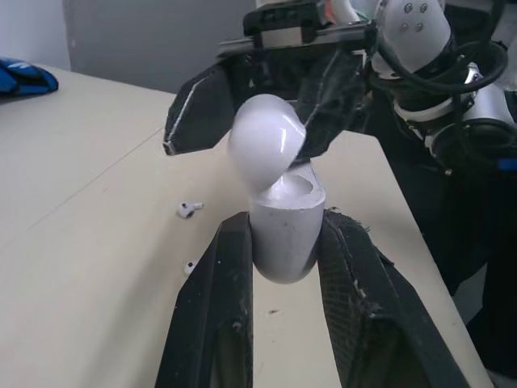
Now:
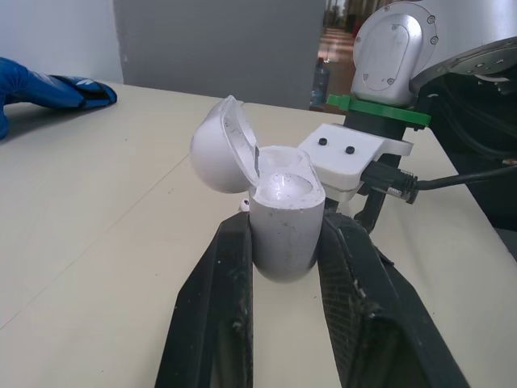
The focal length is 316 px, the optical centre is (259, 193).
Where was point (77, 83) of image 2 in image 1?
[9, 66]
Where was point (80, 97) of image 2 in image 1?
[12, 81]
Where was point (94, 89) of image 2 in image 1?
[30, 74]
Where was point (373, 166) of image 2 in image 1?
hidden
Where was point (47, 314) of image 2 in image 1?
out of view
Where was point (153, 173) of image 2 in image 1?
[88, 170]
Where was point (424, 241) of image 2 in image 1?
hidden
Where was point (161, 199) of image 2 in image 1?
[94, 199]
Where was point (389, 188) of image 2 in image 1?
moved
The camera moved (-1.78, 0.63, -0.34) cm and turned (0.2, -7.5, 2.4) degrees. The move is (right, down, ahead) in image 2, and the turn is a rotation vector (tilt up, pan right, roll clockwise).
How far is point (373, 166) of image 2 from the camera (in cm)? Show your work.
Match in image 1: hidden, so can't triangulate
Depth: about 19.9 cm
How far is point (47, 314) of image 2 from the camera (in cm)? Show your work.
Match in image 1: out of view, so can't triangulate
Depth: about 20.6 cm
